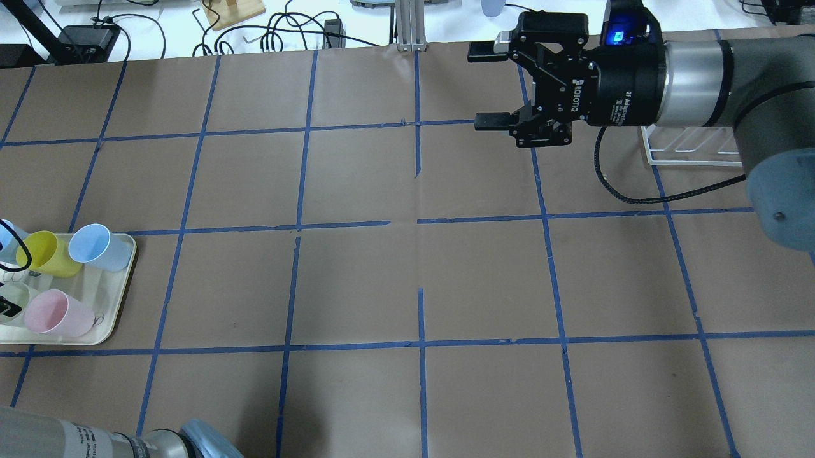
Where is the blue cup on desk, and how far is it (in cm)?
(490, 7), 118.7 cm
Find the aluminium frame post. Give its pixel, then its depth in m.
(410, 14), 0.971 m
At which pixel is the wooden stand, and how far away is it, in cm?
(220, 14), 125.3 cm
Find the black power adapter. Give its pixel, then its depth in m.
(334, 35), 1.181 m
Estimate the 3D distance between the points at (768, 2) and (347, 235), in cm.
123.4
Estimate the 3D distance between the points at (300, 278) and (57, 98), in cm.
80.4
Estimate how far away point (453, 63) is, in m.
1.047
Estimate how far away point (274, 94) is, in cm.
104.2
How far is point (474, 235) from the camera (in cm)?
86.5
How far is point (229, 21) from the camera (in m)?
1.250
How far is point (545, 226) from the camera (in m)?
0.865
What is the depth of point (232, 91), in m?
1.047
